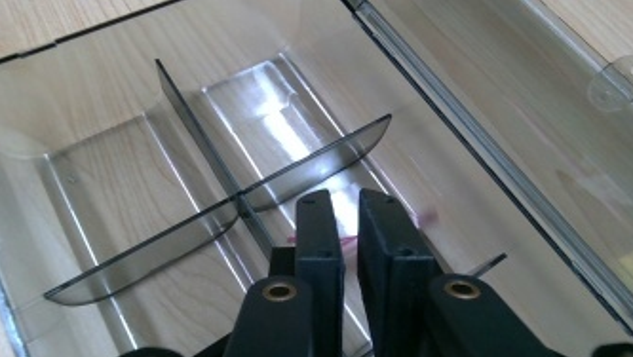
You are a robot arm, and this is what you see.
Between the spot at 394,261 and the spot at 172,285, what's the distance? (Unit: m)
roughly 0.089 m
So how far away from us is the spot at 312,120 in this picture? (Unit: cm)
I'd say 16.9 cm.
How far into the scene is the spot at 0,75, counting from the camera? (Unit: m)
Around 0.116 m.
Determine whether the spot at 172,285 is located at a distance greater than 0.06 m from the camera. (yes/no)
yes
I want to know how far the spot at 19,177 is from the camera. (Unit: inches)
Depth: 5.8 in.
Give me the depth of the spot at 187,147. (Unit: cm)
I'd say 15.9 cm.
